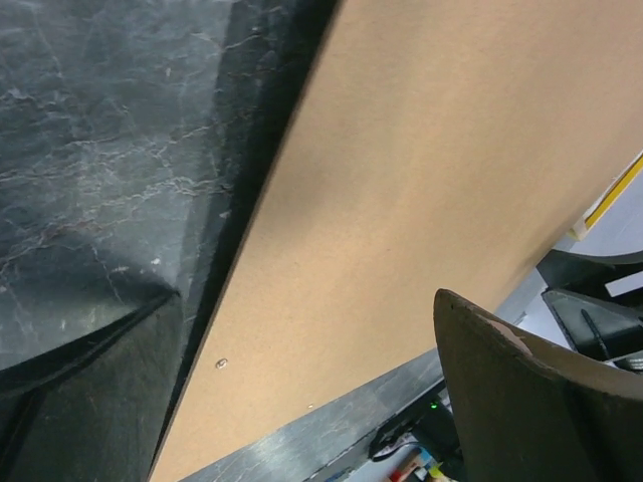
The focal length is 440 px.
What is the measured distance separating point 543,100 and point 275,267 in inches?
5.83

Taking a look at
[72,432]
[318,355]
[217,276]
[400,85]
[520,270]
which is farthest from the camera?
[520,270]

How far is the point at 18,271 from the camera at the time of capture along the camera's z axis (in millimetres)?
104

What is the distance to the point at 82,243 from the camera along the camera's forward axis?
11.2 cm

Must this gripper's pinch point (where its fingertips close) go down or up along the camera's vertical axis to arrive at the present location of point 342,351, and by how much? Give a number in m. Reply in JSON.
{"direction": "down", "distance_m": 0.048}

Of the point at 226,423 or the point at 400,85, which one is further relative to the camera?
the point at 226,423

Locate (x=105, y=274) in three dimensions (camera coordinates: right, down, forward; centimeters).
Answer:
(-6.2, 1.0, 12.3)

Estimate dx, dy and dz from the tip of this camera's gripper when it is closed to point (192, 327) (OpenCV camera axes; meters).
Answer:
(-0.044, 0.014, 0.016)

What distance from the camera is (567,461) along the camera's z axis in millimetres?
71

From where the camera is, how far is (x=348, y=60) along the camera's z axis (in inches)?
4.66

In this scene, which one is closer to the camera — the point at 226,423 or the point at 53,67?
the point at 53,67

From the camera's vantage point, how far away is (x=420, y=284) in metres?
0.27

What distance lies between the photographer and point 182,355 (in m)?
0.17

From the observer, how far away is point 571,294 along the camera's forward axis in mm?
388

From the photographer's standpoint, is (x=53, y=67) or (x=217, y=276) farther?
(x=217, y=276)

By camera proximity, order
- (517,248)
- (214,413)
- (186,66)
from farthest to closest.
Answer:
(517,248)
(214,413)
(186,66)

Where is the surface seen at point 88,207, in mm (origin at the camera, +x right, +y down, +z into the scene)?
(-58, -8, 107)

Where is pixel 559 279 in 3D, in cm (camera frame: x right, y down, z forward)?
(25.1, 4.1, 46.2)

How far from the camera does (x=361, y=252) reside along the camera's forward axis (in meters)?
0.19

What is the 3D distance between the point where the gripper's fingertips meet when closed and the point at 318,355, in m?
0.10

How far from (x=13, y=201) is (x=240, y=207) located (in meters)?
0.06

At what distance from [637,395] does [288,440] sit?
1.010 ft

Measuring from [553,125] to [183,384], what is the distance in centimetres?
22.3

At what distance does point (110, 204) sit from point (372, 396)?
0.36 m

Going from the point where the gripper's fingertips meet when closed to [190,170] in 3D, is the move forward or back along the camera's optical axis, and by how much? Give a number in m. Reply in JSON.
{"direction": "back", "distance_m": 0.029}

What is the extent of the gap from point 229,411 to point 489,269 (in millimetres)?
242

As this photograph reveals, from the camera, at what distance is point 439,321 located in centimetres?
13.8
